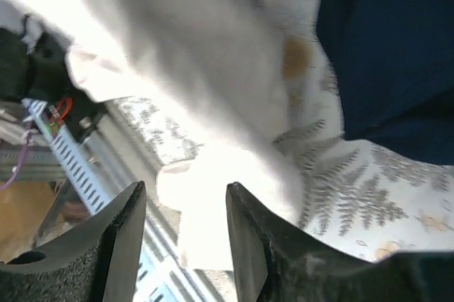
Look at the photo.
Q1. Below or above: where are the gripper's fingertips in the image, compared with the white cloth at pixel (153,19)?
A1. Below

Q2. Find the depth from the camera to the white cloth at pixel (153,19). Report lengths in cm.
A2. 17.3 cm

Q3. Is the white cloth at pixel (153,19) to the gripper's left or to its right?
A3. Left

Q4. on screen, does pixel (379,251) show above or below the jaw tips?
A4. Below

